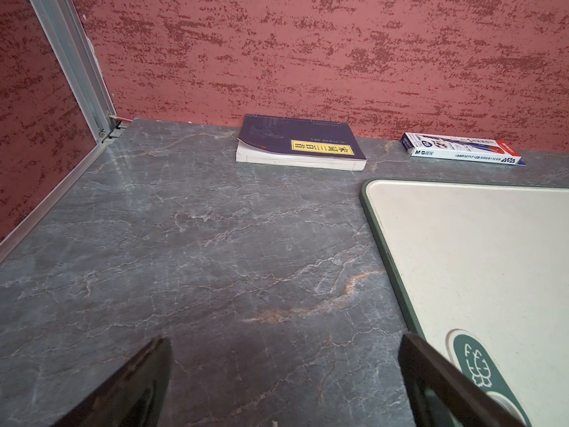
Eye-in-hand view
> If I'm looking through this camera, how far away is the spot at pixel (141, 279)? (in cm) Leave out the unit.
20.8
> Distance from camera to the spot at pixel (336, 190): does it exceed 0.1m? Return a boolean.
true
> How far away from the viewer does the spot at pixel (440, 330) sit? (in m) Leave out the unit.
0.193
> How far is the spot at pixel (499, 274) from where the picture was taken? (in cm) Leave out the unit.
24.0
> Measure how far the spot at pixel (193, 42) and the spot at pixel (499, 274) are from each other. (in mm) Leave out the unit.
472
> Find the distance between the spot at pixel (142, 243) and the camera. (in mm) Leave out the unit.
233
